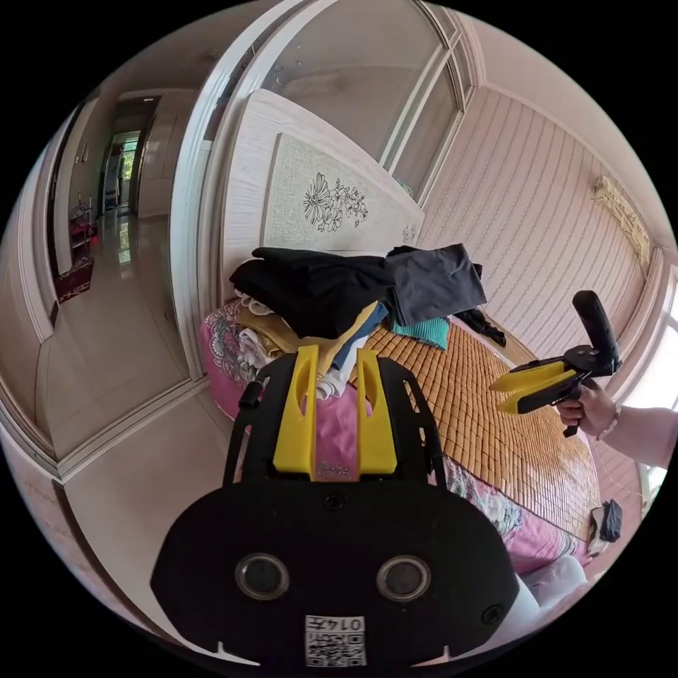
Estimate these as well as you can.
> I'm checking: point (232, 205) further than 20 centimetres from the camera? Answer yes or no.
yes
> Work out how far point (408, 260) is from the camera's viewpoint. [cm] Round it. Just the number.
62
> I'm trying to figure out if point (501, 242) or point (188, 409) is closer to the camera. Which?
point (188, 409)
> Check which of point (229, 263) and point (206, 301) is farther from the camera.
point (206, 301)
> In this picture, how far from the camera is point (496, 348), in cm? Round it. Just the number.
109
